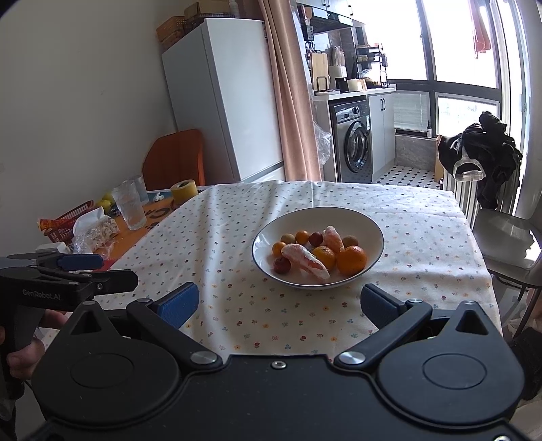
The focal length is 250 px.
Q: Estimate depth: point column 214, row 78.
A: 1.028m.
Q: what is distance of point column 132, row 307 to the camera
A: 0.077m.
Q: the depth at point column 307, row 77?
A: 1.311m.
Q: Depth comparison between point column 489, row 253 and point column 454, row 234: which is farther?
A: Point column 489, row 253.
